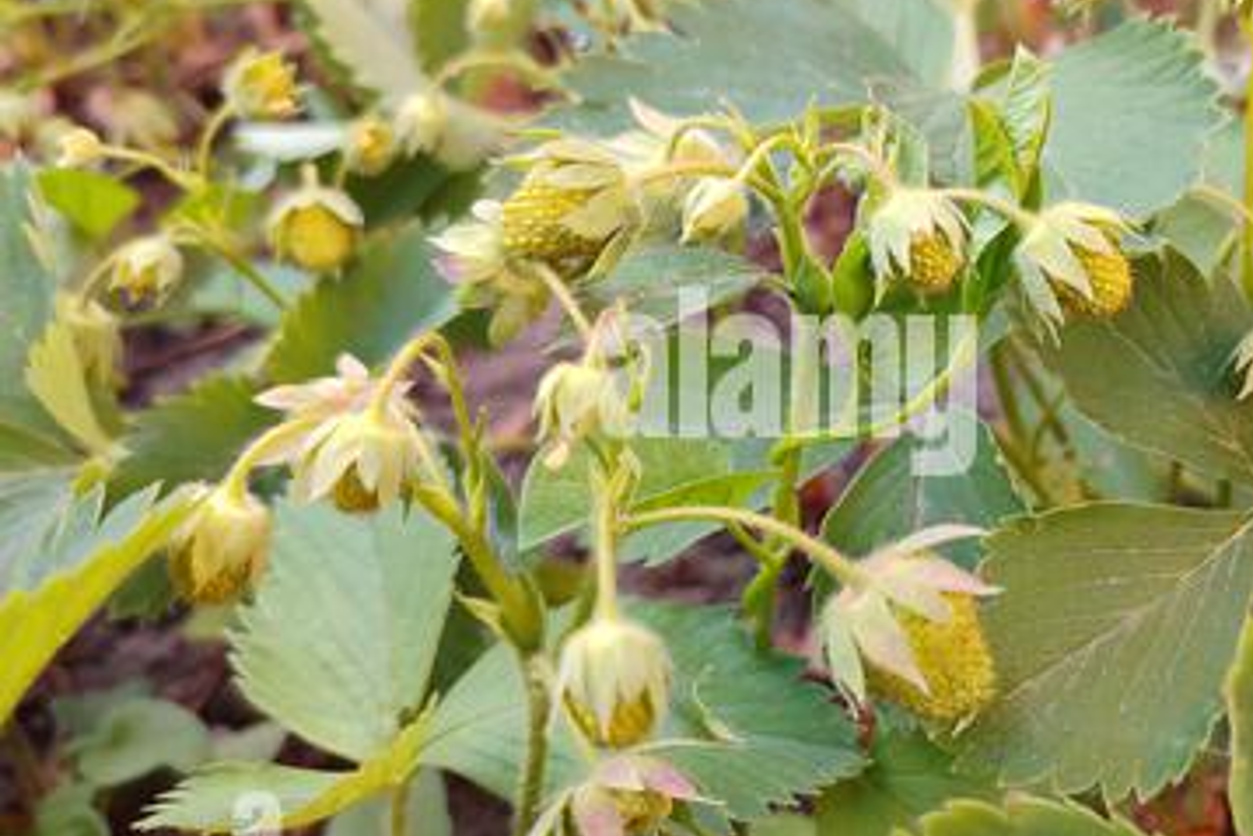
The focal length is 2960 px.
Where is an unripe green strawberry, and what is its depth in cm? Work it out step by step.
Position in the image: (943, 666)
Endpoints: (922, 715), (971, 596)
Span in the image = √((971 - 922)² + (715 - 596)²) = 129 px
Actual span ≈ 1.4 cm
Depth = focal length × actual span / span in the image = 2960 × 1.4 / 129 = 32.1 cm
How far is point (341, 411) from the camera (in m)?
0.32
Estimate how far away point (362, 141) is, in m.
0.42
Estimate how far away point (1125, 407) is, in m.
0.35
